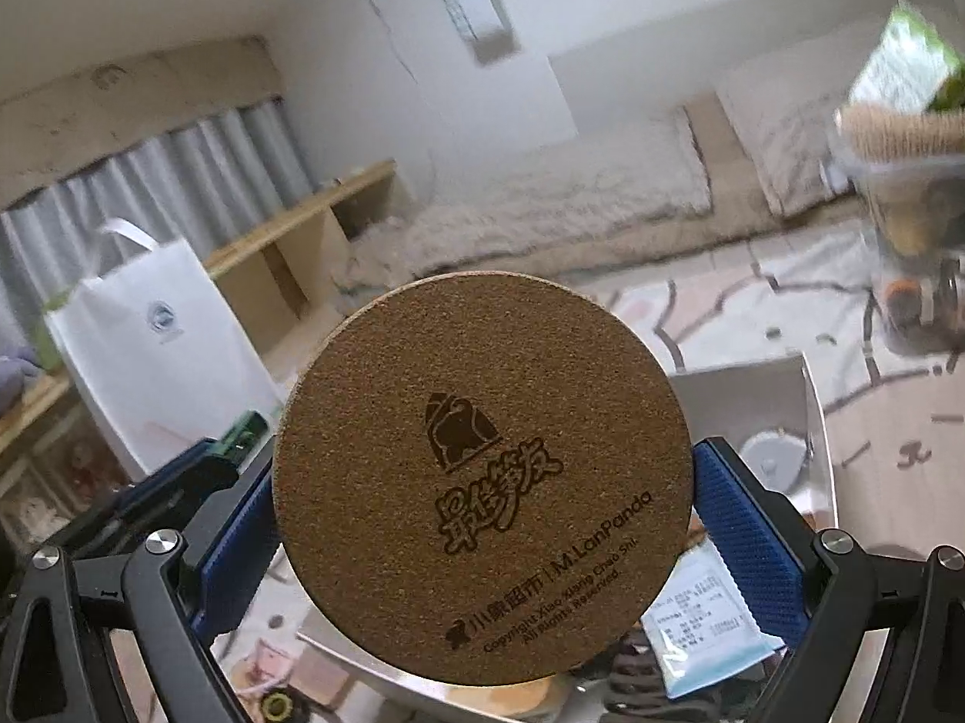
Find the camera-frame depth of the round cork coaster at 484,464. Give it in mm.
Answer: 92 millimetres
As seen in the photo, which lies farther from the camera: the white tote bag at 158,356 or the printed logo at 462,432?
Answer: the white tote bag
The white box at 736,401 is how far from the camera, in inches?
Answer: 13 inches
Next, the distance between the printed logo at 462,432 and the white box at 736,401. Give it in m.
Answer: 0.29 metres
